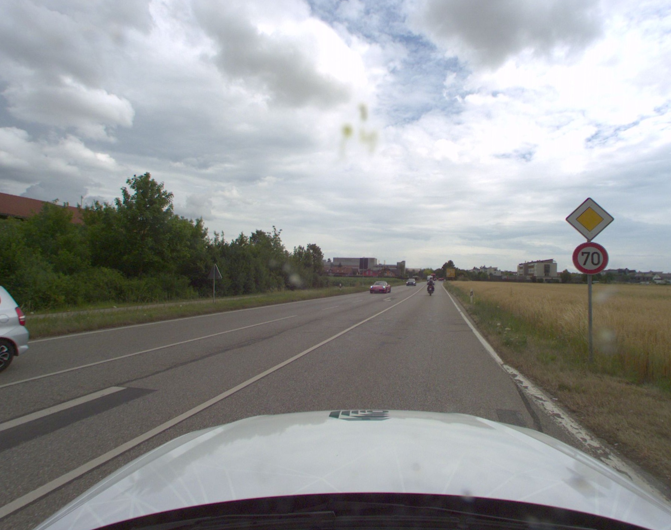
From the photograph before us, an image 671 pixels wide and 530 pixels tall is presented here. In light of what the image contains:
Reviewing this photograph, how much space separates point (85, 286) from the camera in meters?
19.3

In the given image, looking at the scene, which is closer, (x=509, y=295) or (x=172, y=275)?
(x=509, y=295)

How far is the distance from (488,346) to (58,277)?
19364 millimetres

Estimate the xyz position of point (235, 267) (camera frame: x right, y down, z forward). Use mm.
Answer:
(-8513, 224, 31616)

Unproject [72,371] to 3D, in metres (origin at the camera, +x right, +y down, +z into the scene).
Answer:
(-4.26, 1.71, 6.11)

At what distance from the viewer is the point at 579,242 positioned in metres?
6.54

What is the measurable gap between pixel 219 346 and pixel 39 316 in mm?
3148

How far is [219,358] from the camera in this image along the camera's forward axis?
272 inches

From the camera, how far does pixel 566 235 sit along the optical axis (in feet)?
23.0

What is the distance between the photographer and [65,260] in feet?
64.2

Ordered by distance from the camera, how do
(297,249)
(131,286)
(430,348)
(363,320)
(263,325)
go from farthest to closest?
(297,249), (131,286), (363,320), (263,325), (430,348)

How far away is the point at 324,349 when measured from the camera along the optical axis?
313 inches

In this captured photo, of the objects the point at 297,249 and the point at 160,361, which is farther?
the point at 297,249

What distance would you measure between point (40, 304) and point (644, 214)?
35.7 feet

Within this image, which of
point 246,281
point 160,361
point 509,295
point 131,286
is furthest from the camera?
point 246,281

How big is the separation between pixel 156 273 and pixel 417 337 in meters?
22.0

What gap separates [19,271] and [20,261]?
0.67m

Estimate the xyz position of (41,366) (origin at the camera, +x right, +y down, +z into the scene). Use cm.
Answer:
(-500, 172, 644)

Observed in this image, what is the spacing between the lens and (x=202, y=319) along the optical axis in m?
13.5

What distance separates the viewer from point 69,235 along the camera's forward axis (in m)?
20.5

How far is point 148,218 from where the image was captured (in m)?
23.8

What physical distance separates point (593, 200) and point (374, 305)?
47.2ft

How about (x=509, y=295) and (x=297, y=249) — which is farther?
(x=297, y=249)
